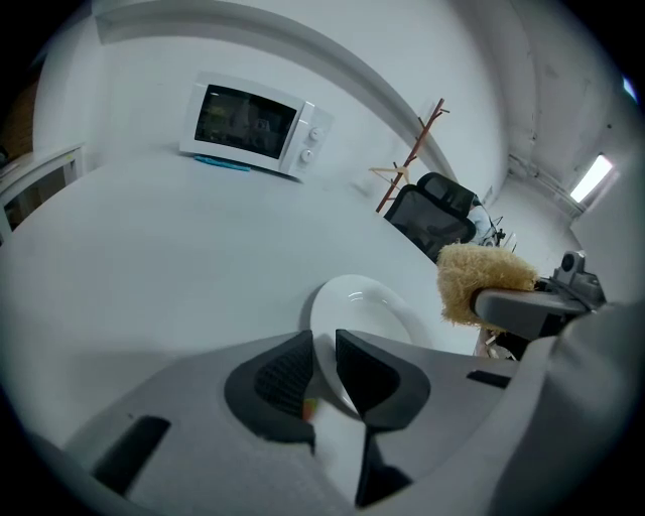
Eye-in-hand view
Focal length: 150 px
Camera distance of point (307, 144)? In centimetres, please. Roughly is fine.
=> About 42 centimetres from the camera.
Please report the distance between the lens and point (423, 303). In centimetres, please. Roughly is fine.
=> Maybe 24 centimetres.
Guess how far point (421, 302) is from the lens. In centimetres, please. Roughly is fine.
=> It's roughly 23 centimetres from the lens.
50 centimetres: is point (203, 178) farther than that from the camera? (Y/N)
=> N
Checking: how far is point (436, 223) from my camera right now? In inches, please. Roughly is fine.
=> Its depth is about 28 inches.
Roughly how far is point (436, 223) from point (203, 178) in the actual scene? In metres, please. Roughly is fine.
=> It's about 1.00 metres.
